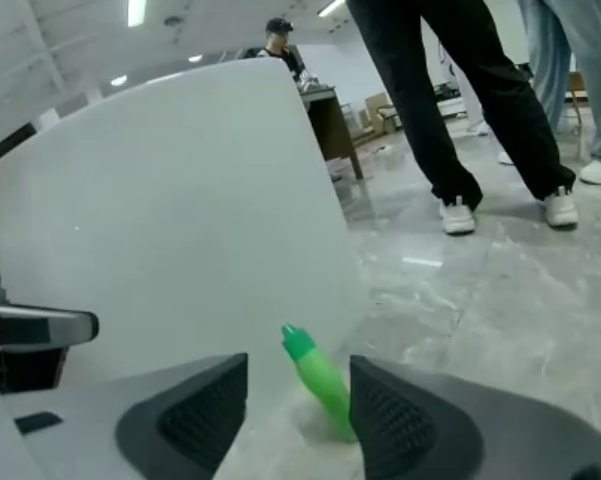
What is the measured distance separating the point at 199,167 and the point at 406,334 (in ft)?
1.611

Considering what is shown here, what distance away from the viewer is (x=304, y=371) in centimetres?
22.9

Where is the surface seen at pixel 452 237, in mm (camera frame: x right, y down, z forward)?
(495, -10, 660)

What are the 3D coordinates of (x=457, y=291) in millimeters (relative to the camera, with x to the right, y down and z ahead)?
(375, 120, 472)

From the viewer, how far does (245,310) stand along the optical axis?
33.2 cm

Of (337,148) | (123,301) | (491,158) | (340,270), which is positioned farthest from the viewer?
(337,148)

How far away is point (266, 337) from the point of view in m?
0.357

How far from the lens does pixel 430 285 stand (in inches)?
20.77

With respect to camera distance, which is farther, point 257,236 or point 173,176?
point 257,236

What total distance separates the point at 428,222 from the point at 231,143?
77.4 centimetres

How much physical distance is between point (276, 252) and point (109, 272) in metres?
0.236

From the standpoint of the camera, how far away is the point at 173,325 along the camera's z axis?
0.875 ft

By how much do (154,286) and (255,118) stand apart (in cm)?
27.9

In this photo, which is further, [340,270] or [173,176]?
[340,270]

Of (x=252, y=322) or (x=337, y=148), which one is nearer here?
(x=252, y=322)

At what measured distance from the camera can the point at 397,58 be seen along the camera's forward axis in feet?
1.709

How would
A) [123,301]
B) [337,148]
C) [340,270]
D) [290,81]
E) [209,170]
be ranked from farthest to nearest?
[337,148] > [340,270] > [290,81] > [209,170] > [123,301]

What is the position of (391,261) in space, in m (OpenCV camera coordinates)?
(0.288, 0.067, 0.686)

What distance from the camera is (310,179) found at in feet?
1.292

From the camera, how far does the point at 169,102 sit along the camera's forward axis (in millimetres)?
242

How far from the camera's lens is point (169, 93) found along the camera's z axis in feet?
0.787

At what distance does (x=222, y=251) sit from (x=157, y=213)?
10.0 cm

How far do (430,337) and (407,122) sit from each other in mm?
582
